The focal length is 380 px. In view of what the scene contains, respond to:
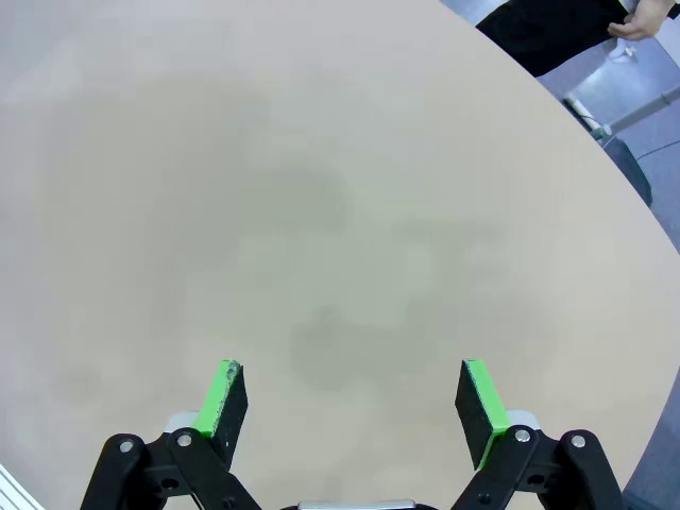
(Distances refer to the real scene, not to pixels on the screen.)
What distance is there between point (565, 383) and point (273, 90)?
0.344m

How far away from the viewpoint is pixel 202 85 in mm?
263

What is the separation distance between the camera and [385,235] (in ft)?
0.894

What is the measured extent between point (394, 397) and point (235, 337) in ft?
0.390

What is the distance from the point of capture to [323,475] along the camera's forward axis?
0.245 m

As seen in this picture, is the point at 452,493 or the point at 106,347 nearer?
the point at 106,347

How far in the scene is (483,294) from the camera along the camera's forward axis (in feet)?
0.921

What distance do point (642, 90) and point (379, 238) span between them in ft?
7.852

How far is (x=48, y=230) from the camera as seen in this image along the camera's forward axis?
231 mm

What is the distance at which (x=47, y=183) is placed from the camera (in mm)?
234

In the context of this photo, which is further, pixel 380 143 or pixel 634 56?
pixel 634 56

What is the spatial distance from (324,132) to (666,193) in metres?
2.021

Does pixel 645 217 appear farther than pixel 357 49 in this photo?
Yes

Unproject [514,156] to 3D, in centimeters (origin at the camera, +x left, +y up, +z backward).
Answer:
(-14.9, 9.1, -30.1)

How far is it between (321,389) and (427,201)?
15.6cm

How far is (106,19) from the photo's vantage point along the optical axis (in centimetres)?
25.4

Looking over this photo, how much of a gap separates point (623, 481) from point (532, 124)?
39.2 cm

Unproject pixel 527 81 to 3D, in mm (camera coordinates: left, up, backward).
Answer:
(-182, 177, -317)

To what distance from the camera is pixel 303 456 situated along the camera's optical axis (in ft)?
0.803

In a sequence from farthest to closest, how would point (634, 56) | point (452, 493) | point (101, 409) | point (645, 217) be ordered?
point (634, 56) → point (645, 217) → point (452, 493) → point (101, 409)

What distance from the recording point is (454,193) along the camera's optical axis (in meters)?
0.286

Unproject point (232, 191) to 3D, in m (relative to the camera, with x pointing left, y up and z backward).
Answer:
(0.077, 0.049, -0.258)

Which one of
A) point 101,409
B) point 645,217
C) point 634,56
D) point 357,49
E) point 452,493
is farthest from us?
point 634,56
